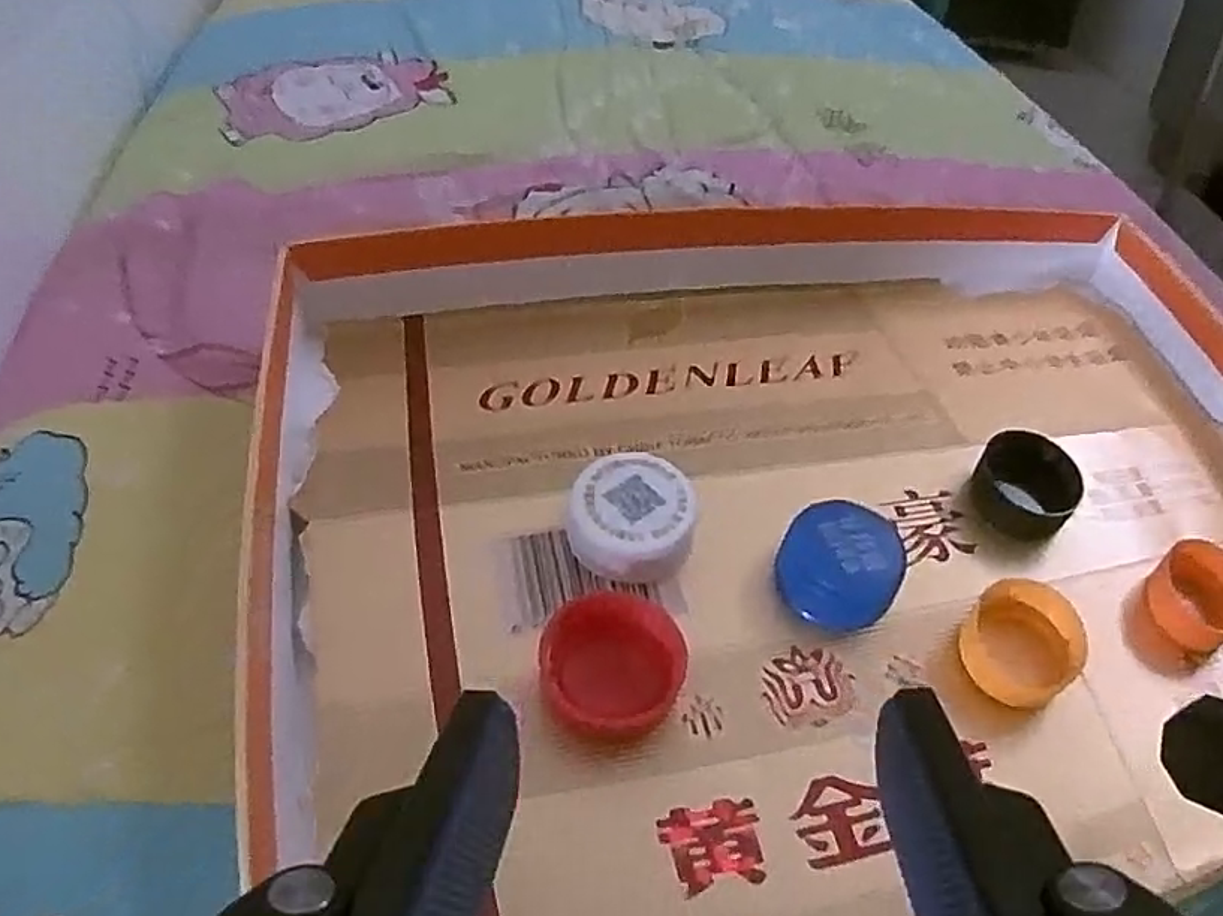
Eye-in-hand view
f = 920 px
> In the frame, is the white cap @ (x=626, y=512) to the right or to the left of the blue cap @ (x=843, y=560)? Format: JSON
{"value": "left"}
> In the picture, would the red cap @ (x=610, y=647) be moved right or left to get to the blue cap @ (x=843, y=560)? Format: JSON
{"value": "right"}
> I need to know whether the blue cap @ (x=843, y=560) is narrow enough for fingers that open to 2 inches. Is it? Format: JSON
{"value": true}
